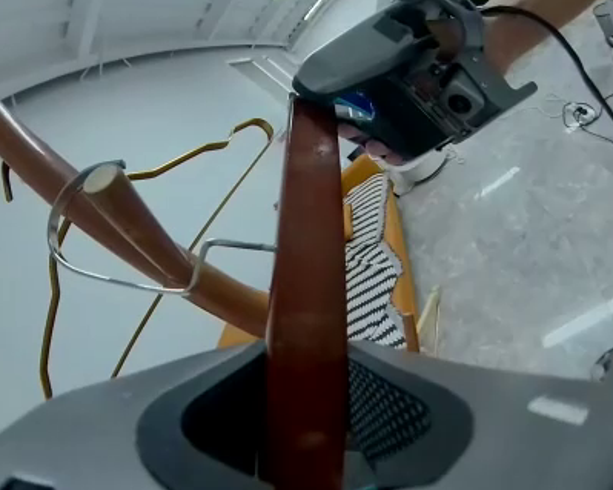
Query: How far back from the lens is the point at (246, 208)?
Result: About 1.59 m.
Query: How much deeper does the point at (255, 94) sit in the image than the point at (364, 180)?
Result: 0.79 m, approximately.
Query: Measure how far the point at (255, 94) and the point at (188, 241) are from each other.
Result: approx 2.44 m
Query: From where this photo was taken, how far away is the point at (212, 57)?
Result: Maybe 2.48 m.
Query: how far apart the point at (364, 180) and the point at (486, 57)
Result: About 1.82 m.
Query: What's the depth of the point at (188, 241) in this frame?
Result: Its depth is about 1.20 m.
